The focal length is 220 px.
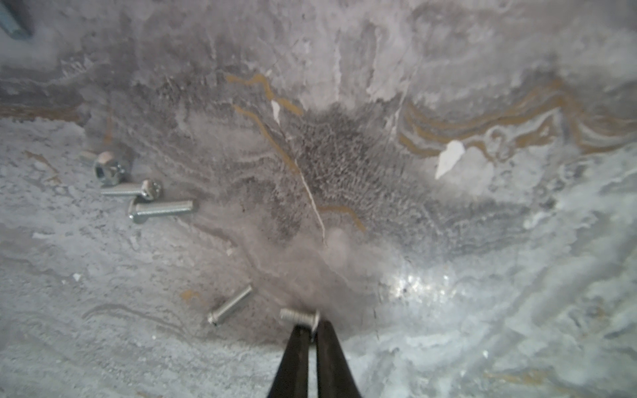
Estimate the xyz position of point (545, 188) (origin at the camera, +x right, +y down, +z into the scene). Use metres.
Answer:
(0.079, -0.005, 0.076)

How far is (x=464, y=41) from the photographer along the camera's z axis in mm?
68

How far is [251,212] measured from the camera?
0.09 metres

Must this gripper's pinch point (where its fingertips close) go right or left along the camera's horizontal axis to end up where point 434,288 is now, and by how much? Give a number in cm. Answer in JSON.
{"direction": "right", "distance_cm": 4.7}

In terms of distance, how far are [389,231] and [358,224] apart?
12 mm

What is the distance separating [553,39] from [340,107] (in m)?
0.07

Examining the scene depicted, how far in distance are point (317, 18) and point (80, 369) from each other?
0.585 ft

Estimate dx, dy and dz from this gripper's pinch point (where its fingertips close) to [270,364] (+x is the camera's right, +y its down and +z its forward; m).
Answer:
(-0.019, 0.017, 0.005)

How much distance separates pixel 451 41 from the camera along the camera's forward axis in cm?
6.8

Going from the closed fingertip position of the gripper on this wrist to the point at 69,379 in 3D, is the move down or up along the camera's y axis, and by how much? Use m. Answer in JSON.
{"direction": "down", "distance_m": 0.032}

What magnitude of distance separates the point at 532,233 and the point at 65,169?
0.576ft

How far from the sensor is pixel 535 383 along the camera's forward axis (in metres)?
0.09

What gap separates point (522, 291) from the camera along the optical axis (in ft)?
0.28

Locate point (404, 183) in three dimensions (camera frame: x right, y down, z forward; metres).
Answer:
(0.032, -0.007, 0.079)

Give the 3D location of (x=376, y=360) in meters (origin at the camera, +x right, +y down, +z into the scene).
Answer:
(0.027, 0.063, 0.096)

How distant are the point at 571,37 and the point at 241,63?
100 millimetres

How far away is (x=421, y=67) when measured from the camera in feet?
0.23

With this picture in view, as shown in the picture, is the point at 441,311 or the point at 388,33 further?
the point at 441,311

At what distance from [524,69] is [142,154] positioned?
0.13 metres

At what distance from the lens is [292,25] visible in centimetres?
7.0

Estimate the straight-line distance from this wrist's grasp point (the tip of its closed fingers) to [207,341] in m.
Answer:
0.05

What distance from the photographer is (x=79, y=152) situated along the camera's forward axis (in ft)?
0.28

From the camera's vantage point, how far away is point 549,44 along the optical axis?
67 millimetres
